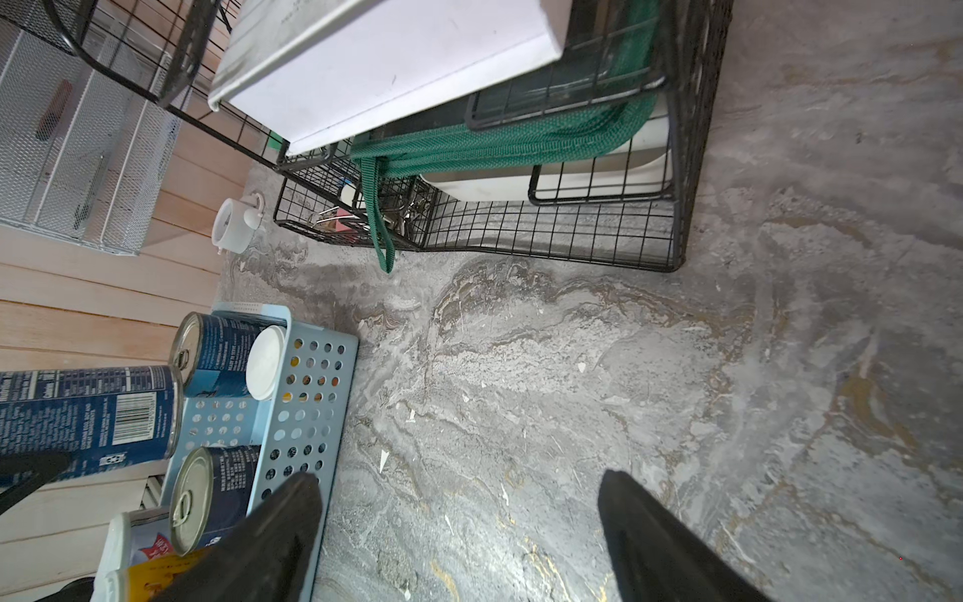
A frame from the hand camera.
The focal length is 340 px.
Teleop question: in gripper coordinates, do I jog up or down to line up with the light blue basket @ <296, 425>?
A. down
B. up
A
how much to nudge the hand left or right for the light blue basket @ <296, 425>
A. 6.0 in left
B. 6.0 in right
A
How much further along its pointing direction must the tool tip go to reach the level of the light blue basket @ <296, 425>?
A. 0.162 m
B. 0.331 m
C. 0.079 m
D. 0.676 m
A
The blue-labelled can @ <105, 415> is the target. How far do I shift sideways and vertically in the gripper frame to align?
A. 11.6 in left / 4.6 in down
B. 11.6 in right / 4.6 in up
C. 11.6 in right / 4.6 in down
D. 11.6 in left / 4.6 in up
A
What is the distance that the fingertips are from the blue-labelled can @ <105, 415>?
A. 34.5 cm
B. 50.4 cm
A
